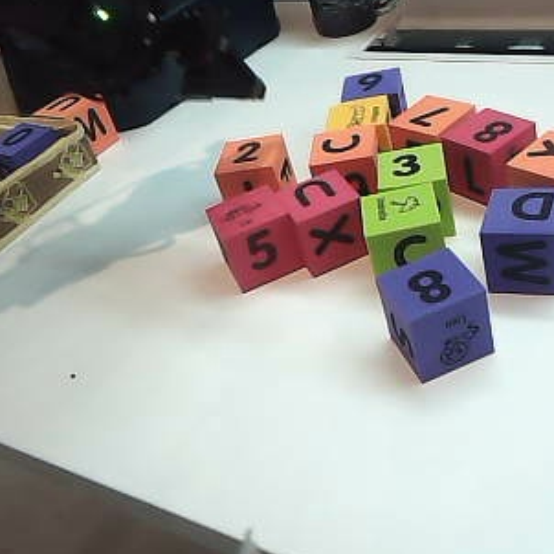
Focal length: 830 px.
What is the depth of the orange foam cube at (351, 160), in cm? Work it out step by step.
True size ~ 5.0 cm
Edge pixels: (310, 160), (375, 160)
Size in the image = 375 - 310 = 65 px
Distance from the camera = focal length * true size / size in the image = 830 * 5.0 / 65 = 63.8 cm
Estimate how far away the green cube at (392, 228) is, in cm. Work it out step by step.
True size ~ 5.1 cm
Edge pixels: (365, 236), (439, 217)
Size in the image = sqrt((439 - 365)**2 + (236 - 217)**2) = 76 px
Distance from the camera = focal length * true size / size in the image = 830 * 5.1 / 76 = 55.7 cm
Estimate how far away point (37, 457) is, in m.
0.525
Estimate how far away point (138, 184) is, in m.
0.782
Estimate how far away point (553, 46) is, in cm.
81.7
